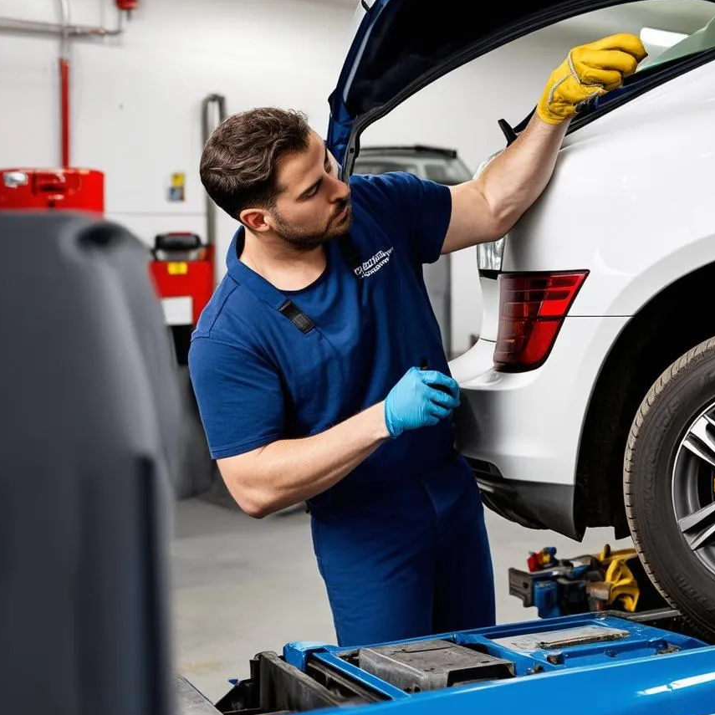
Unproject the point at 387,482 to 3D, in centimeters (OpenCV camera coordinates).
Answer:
(7, 28, 234)

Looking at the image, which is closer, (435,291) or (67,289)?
(67,289)

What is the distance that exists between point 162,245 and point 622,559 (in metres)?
5.07

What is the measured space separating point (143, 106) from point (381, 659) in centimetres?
654

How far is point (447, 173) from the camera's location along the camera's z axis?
721 centimetres

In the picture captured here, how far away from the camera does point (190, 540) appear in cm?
595

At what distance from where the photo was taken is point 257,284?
7.44 ft

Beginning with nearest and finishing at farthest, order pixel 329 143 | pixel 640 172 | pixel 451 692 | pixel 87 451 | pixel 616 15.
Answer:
pixel 87 451
pixel 451 692
pixel 640 172
pixel 329 143
pixel 616 15

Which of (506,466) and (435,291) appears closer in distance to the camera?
(506,466)

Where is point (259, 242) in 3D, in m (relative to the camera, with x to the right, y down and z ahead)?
(-0.22, -0.26, 2.32)

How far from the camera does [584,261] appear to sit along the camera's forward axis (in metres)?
2.00

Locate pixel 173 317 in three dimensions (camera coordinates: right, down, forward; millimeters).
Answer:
(-1286, -281, 7163)

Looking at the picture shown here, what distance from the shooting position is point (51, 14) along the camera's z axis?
289 inches

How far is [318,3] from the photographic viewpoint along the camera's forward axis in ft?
28.2

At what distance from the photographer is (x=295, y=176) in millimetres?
2190

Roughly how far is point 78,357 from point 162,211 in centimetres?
731

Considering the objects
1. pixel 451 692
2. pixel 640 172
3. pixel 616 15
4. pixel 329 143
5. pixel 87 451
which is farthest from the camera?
pixel 616 15

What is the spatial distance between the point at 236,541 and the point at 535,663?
13.8 feet

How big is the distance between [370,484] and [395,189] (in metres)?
0.71

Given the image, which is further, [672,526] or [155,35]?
[155,35]

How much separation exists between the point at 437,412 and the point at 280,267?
1.78 feet

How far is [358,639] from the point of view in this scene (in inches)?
95.6

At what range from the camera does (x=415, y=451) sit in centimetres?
232
